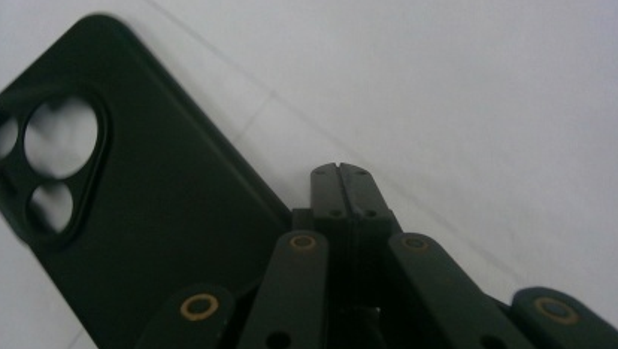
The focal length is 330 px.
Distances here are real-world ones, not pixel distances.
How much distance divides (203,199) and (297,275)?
1.86 inches

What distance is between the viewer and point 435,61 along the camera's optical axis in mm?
114

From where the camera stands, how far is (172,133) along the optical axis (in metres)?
0.099

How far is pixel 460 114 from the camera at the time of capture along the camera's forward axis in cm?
11.1

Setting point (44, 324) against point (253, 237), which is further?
point (44, 324)

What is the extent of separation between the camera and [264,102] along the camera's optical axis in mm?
120

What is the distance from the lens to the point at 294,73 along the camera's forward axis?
0.119 metres

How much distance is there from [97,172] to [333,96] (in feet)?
0.268

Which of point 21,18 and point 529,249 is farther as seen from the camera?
point 21,18

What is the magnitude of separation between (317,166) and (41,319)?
119 millimetres

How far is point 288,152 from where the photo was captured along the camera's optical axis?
11.7 cm

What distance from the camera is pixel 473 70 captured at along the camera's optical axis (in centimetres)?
11.2

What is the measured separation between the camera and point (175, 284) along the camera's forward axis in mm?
95

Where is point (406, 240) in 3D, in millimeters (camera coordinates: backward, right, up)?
(-73, 22, -15)

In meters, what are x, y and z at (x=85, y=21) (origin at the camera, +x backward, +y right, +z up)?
(-0.111, -0.077, 0.053)

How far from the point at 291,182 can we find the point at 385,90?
0.047 metres

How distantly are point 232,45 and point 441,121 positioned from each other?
0.082 m

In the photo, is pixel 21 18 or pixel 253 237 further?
pixel 21 18

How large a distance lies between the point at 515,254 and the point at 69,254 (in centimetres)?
14.2

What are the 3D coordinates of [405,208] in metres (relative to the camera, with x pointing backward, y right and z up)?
(-0.110, 0.033, -0.011)

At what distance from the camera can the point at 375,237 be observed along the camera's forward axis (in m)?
0.075
